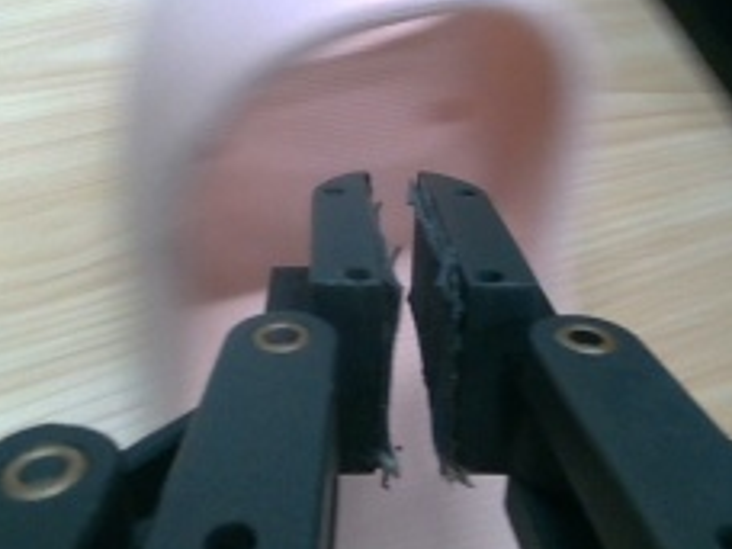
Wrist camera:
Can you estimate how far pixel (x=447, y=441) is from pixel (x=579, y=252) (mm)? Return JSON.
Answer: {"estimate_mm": 116}
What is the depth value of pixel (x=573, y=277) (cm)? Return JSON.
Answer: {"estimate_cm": 18.7}
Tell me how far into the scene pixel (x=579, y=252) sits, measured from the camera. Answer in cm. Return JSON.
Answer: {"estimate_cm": 19.2}
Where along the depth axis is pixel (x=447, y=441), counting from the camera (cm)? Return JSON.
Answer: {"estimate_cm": 9.0}
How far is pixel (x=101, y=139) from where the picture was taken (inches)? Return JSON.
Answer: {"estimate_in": 7.7}
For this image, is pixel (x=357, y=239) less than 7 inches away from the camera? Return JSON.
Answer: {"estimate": true}
